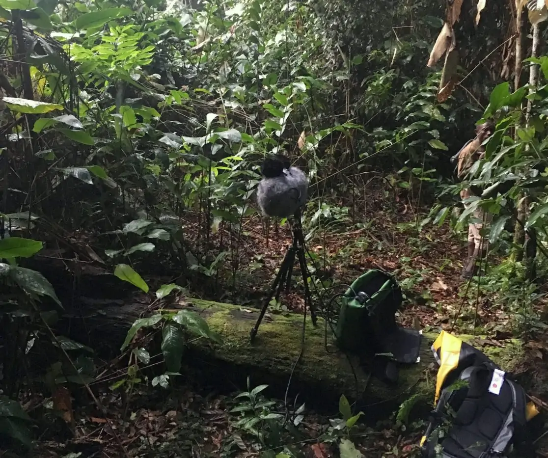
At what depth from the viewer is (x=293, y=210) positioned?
6.66ft

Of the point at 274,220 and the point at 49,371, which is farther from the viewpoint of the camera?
the point at 274,220

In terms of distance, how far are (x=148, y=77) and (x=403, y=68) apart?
2.69 m

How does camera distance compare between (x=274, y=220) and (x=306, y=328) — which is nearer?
(x=306, y=328)

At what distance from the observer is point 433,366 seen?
2.18 m

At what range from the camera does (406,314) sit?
9.50 ft

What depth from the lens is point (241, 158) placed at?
3.00 metres

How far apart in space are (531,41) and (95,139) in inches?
131

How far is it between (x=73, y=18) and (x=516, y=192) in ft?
10.6

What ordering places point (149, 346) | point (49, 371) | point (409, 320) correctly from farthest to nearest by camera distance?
point (409, 320), point (149, 346), point (49, 371)

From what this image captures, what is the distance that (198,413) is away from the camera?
220 centimetres

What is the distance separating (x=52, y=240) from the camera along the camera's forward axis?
2.32 metres

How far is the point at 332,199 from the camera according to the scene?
4398 millimetres

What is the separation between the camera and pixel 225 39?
18.1ft

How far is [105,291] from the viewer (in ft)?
8.30

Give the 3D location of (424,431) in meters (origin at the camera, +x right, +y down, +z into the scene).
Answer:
(0.73, 0.98, 2.03)

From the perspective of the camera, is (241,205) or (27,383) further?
(241,205)

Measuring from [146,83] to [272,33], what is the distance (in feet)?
7.52

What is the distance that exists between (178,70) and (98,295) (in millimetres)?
3796

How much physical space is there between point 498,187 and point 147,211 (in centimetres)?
211

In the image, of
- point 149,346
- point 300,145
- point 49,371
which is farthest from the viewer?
point 300,145

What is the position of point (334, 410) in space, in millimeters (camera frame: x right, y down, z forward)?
(326, 977, 2252)

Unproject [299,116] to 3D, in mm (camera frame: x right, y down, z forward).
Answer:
(281, -1249, 4648)
